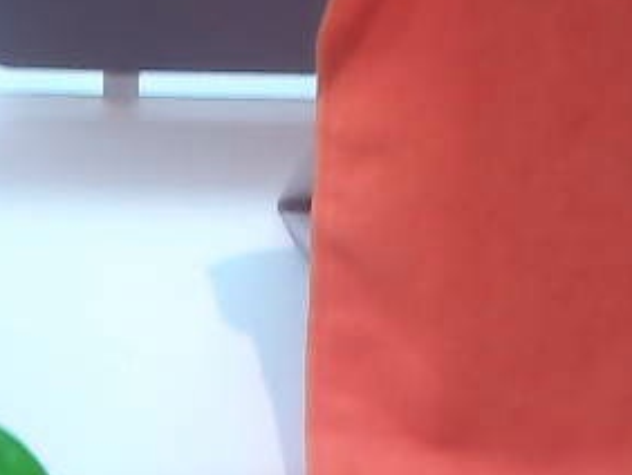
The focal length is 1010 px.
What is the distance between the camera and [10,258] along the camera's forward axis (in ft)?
1.589

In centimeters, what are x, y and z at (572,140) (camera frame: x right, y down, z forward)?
(8.3, -3.2, 35.2)

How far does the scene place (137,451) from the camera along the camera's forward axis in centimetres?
38.5

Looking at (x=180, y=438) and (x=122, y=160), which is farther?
(x=122, y=160)

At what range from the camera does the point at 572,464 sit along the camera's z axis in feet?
1.217

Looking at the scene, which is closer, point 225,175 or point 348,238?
point 348,238

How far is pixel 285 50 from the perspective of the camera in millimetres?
653

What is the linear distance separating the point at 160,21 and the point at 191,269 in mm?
201

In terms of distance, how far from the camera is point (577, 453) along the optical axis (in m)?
0.371

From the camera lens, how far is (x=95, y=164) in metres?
0.575

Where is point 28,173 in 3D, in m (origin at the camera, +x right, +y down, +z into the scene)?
(-0.161, -0.036, 0.556)

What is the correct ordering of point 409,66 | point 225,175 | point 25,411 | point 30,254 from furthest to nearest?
point 225,175, point 30,254, point 25,411, point 409,66

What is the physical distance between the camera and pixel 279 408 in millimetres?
418

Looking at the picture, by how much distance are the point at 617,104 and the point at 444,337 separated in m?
0.095

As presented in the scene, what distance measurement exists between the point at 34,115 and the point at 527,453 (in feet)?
1.259

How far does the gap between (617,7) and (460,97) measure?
5.5cm

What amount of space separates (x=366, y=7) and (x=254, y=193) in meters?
0.244

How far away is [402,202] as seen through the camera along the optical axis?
35.1cm

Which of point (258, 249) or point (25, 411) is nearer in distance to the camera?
point (25, 411)

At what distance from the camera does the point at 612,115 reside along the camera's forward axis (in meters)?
0.352

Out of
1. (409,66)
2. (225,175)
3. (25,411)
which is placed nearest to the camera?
(409,66)

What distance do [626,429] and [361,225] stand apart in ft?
0.388

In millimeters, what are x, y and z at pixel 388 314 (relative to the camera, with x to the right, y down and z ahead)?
(25, 27, 358)
